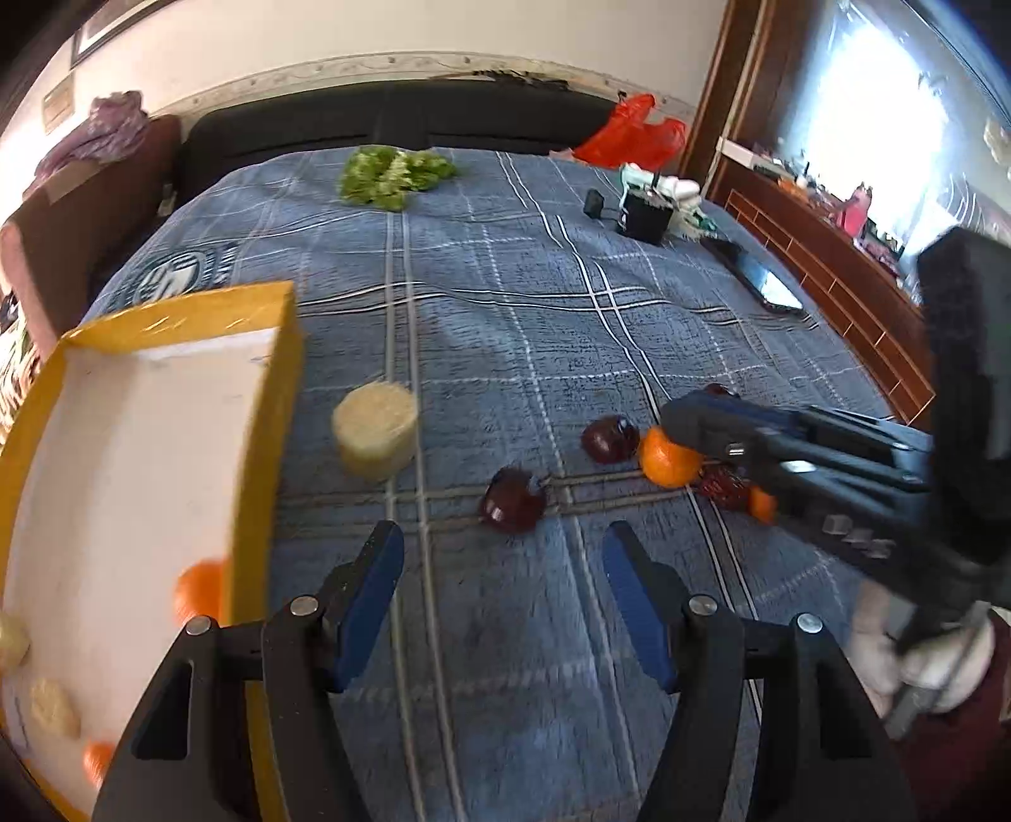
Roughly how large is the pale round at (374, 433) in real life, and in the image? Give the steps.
Actual size ~ 4.5 cm
Edges: (374, 381), (374, 481)
Size in pixels = 481 - 381 = 100 px
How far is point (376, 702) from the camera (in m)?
0.11
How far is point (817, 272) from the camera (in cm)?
70.8
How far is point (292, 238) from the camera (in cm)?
28.9
